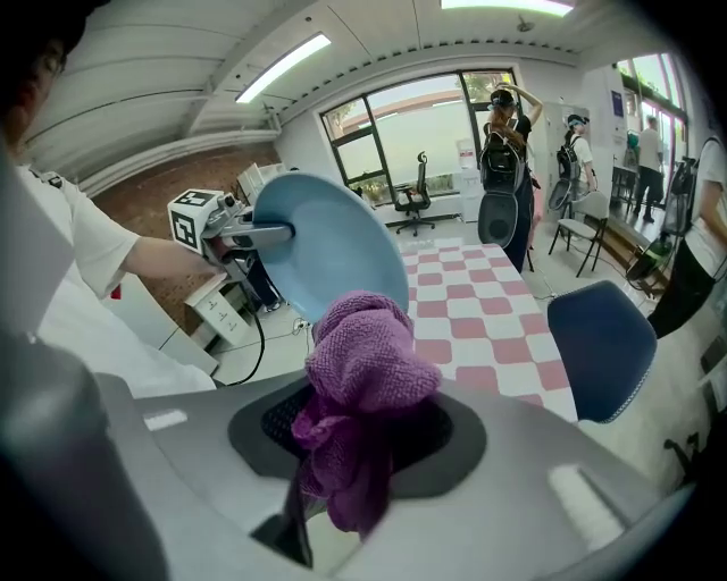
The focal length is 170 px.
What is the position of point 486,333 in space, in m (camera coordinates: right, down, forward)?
(0.311, 0.116, 0.354)

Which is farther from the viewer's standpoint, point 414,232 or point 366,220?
point 414,232

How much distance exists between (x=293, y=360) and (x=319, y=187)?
1.640m

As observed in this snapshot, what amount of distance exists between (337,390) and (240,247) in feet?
0.853

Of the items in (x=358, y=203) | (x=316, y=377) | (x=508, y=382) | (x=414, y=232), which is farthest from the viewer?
(x=414, y=232)

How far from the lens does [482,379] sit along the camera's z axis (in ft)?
0.924

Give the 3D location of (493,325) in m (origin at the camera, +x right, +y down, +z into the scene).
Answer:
(0.338, 0.099, 0.361)

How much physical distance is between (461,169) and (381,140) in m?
1.632

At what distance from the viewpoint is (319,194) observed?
16.9 cm

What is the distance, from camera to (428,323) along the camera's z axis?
0.442 metres

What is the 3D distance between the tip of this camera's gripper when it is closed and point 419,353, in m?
0.338

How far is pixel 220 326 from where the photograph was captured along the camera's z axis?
5.857ft

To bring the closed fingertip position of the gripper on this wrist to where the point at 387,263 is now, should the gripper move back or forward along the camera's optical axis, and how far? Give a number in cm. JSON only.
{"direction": "forward", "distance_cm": 7.4}

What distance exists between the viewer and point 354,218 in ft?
0.564

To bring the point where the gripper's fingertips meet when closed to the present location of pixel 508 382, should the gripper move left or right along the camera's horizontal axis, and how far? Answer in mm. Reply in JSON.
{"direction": "right", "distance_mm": 305}

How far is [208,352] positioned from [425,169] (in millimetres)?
4242

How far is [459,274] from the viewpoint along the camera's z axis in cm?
55.0

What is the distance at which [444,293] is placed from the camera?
506 mm

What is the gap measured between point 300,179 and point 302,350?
1.643 m

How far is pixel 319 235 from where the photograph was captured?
219mm

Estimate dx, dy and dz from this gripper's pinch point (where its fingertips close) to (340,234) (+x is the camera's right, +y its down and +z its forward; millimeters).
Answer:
(-15, -114, 94)

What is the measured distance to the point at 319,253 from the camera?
239 millimetres

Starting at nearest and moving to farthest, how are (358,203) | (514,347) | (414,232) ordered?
(358,203), (514,347), (414,232)

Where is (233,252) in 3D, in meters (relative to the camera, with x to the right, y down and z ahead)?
(-0.204, -0.054, 0.242)

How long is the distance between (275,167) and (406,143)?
2552mm

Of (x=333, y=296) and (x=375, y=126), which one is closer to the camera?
(x=333, y=296)
